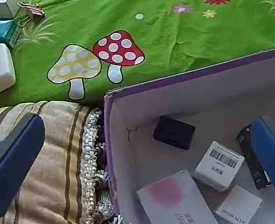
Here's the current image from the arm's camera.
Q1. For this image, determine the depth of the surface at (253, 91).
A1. 328 millimetres

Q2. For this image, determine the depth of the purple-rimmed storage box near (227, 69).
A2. 260 millimetres

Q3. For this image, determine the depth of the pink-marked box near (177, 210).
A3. 274 millimetres

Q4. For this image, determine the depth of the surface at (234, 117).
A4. 342 millimetres

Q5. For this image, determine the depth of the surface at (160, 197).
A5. 283 millimetres

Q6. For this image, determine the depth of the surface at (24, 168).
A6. 95 millimetres

